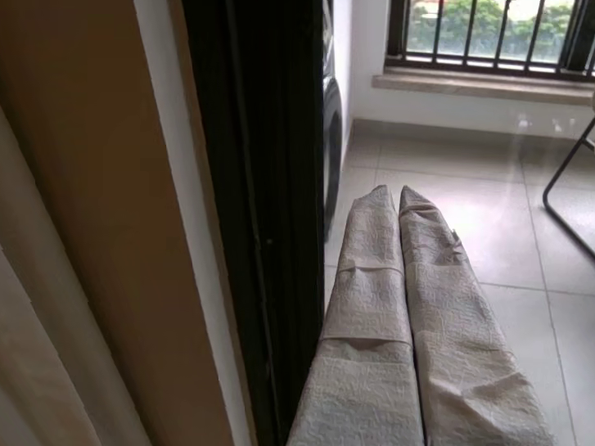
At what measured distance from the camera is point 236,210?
644mm

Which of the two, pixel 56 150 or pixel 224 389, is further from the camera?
pixel 224 389

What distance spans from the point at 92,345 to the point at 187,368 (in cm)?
12.1

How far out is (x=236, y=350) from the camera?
791mm

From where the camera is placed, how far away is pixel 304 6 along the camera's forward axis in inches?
20.83

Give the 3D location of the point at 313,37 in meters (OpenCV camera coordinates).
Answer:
(0.018, -0.185, 0.544)

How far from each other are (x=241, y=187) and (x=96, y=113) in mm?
183

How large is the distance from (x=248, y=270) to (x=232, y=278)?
0.094 ft

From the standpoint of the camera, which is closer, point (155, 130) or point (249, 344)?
point (155, 130)

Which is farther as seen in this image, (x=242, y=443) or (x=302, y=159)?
(x=242, y=443)

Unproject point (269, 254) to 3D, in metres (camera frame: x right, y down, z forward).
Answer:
(-0.035, 0.047, 0.745)

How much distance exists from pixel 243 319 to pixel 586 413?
94.7 cm

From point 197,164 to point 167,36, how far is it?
13.7 cm

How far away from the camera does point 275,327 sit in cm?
84.3

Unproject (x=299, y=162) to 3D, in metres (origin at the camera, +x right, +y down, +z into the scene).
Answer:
(0.005, -0.069, 0.643)

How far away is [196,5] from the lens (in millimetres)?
503

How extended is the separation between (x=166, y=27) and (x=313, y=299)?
44.2cm

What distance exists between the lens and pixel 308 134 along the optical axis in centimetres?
61.8

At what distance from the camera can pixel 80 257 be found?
23.72 inches

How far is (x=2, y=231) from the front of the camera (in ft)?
1.738

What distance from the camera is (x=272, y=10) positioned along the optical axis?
1.760 feet
